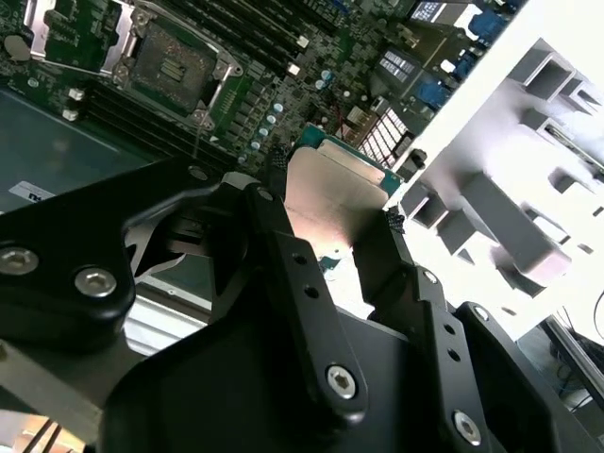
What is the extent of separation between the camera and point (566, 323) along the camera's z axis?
4.475 ft

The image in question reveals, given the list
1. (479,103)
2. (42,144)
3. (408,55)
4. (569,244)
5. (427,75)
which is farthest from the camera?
(569,244)

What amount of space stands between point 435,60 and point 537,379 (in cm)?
18.1

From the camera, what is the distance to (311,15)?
291 millimetres

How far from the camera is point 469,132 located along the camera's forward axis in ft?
1.187

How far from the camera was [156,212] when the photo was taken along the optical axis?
8.7 cm

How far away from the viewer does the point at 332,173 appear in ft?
0.462

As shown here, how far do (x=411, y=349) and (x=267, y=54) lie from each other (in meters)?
0.285

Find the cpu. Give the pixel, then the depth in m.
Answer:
(332, 199), 0.147 m

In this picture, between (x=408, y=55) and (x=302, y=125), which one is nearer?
(x=408, y=55)

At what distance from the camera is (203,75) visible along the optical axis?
317mm

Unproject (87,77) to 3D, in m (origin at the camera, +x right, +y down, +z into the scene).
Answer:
(-0.182, -0.126, 0.317)

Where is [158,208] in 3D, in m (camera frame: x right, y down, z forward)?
(-0.033, -0.004, 0.088)

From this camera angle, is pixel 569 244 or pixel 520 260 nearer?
pixel 520 260

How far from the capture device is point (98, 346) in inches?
2.46

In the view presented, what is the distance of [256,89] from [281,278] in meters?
0.275

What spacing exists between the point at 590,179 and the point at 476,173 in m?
0.122

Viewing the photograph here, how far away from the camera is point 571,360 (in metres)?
1.166
